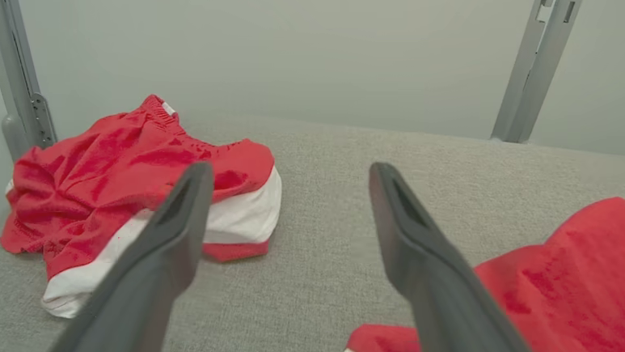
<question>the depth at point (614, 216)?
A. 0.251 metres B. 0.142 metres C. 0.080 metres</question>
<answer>A</answer>
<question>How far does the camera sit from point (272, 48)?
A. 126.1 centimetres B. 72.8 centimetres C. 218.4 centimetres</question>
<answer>B</answer>
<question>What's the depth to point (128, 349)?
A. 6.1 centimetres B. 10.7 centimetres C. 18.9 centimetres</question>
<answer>A</answer>
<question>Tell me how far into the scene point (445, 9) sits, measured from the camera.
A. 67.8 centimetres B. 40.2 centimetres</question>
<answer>A</answer>
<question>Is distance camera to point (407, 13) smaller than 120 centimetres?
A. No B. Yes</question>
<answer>B</answer>
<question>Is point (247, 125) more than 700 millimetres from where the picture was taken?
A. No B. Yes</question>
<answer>A</answer>
